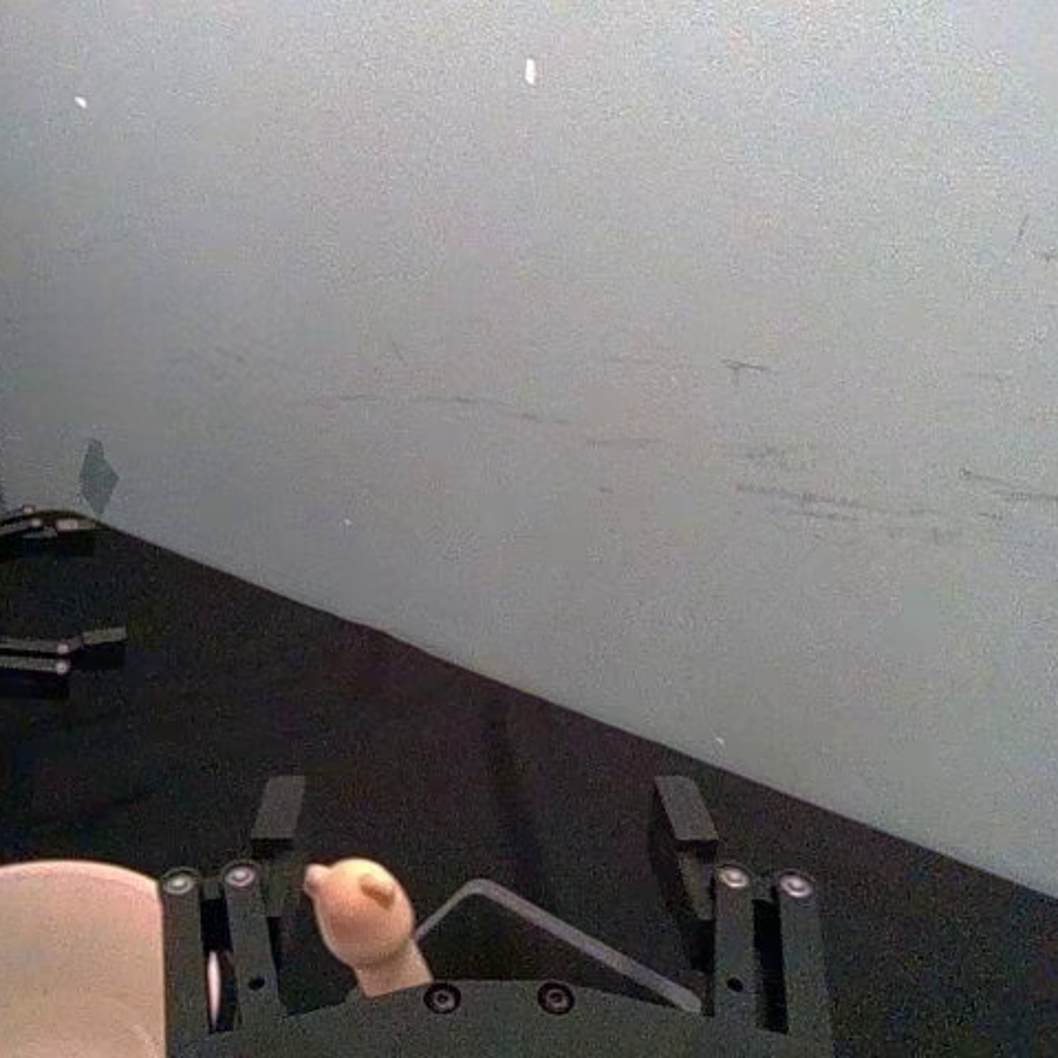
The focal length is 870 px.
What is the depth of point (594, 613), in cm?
51.7
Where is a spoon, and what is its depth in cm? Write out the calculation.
Position in the image: (360, 920)
Edges: (323, 938), (413, 908)
Size in the image = √((413 − 323)² + (938 − 908)²) = 95 px
Actual size ≈ 1.9 cm
Depth = focal length × actual size ÷ size in the image = 870 × 1.9 ÷ 95 = 17.4 cm
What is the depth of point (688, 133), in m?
0.409
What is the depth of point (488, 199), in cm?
48.6
